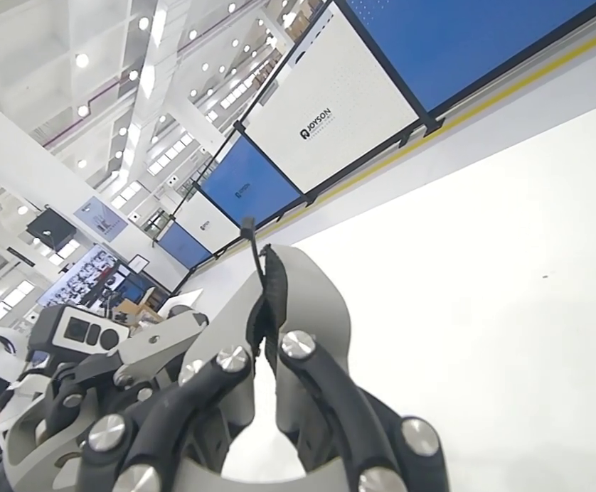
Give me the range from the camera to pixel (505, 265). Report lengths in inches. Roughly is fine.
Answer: approximately 11 in
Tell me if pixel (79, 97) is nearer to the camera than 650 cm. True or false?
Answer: true
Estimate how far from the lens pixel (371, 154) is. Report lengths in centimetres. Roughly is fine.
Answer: approximately 257 cm
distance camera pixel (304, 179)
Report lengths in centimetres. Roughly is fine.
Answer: approximately 302 cm
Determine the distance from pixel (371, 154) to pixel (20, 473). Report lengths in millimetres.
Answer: approximately 2653 mm
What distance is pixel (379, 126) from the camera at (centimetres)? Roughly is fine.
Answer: approximately 237 cm
